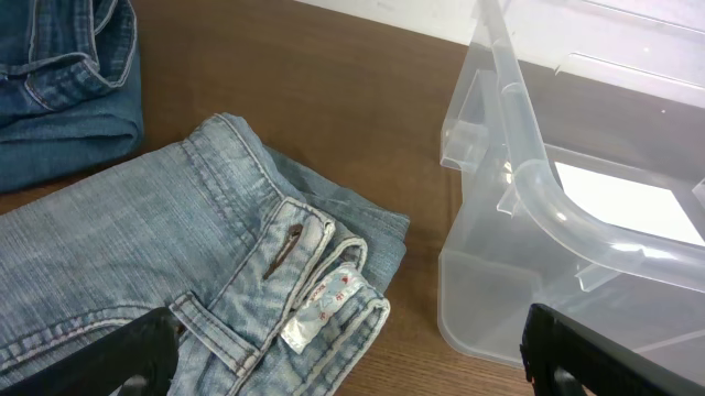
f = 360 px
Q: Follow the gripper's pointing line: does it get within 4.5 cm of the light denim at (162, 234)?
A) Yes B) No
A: B)
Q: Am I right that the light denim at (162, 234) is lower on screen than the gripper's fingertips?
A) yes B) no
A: B)
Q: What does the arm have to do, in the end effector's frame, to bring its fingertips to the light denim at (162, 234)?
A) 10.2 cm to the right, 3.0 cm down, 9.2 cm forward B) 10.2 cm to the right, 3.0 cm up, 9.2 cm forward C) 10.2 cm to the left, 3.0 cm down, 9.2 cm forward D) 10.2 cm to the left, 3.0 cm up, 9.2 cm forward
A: C)
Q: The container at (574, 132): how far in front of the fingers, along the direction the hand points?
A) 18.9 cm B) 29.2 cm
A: B)
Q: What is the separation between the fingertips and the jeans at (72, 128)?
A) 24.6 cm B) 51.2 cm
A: A)
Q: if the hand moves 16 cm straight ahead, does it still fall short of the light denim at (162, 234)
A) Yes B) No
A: B)
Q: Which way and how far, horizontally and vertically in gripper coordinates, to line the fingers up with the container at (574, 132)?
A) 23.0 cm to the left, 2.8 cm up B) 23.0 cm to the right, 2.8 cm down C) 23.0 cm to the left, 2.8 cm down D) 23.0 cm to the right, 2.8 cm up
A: B)
